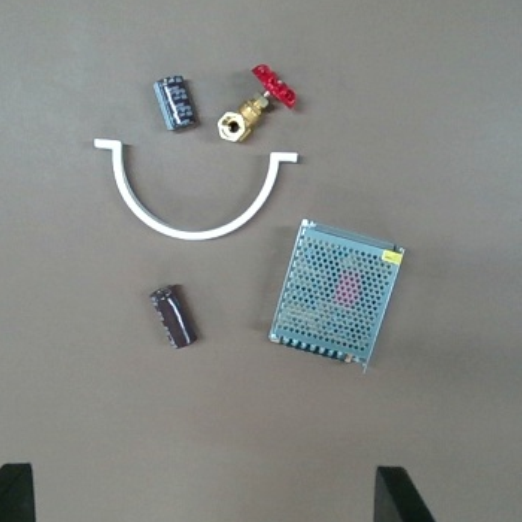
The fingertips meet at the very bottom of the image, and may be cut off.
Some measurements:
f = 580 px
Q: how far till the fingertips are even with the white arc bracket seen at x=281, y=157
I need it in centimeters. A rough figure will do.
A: 41
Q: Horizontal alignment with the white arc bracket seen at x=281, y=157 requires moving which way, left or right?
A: right
